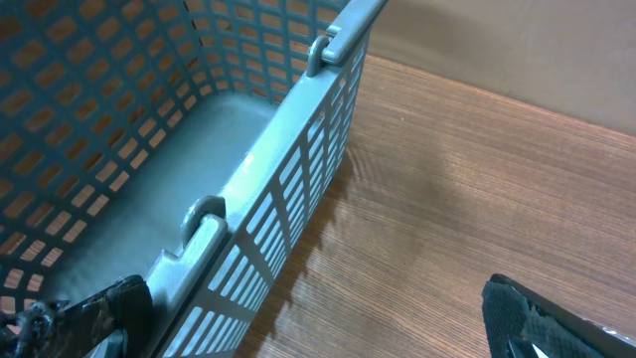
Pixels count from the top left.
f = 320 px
Looking down the gripper's axis, how far ahead of the tips is the basket at (124,71)?
(1) 29 centimeters
(2) 50 centimeters
(3) 85 centimeters
=> 1
Which way, up or down in the wrist camera picture, should the jaws move so they point straight at the basket at (124,71)?
(1) down
(2) up
=> 2
How should I move, left or right, to get my gripper in line with the basket at (124,71)?
(1) right
(2) left
=> 2
